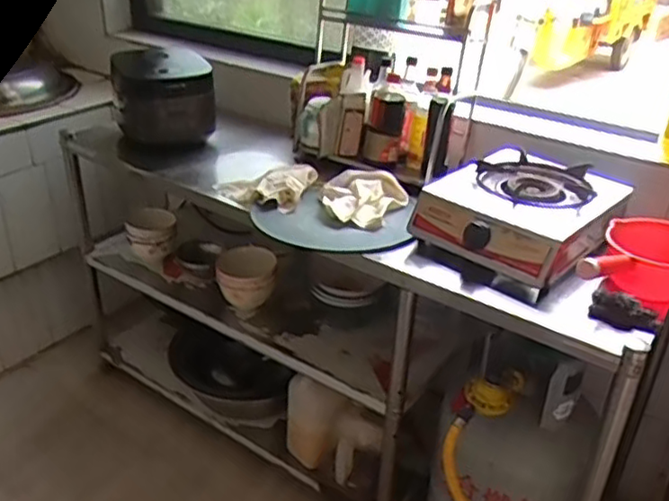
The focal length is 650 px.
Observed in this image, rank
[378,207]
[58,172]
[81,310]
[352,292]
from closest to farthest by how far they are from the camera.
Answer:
[378,207], [352,292], [58,172], [81,310]

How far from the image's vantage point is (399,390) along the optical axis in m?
1.304

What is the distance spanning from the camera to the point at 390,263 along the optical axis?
1.203 meters

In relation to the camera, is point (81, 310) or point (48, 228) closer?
point (48, 228)

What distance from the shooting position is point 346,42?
5.270ft

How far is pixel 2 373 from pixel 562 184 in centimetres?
174.7

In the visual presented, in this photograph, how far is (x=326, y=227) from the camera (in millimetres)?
1289

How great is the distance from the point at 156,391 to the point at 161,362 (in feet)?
0.290

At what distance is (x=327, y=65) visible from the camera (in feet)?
5.295

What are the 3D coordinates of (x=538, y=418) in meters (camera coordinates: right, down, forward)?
(0.376, 0.312, 1.203)

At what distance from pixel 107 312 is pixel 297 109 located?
86.3 centimetres

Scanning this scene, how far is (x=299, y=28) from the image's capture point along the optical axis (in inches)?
68.97

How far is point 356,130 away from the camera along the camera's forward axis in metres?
1.526

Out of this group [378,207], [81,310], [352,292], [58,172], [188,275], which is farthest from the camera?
[81,310]

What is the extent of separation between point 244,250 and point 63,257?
2.715 ft

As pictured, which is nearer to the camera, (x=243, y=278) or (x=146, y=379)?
(x=243, y=278)

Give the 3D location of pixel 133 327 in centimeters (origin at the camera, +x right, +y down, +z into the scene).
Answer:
(-63.7, 24.4, 206.4)

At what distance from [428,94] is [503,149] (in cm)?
20.8

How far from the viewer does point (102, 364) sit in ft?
6.860

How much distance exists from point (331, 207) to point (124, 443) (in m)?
0.985

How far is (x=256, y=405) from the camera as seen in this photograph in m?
1.762

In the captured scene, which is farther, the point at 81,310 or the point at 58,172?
the point at 81,310

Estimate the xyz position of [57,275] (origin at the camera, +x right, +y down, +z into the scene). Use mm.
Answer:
(-891, 80, 2098)
